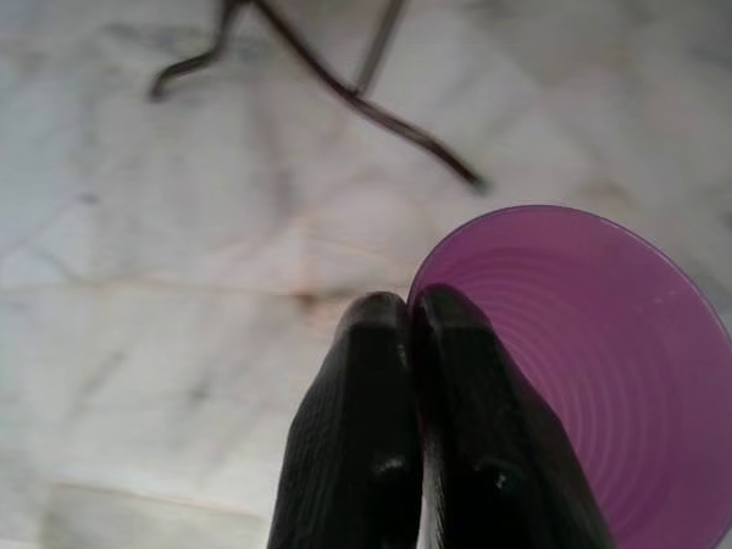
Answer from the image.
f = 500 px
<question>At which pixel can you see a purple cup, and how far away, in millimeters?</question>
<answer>(610, 373), 129 mm</answer>
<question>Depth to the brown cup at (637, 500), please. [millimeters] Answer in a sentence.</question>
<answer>I can't find the brown cup in this picture.</answer>
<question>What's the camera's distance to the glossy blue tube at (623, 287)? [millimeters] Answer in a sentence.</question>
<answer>I don't see any glossy blue tube in this image.</answer>
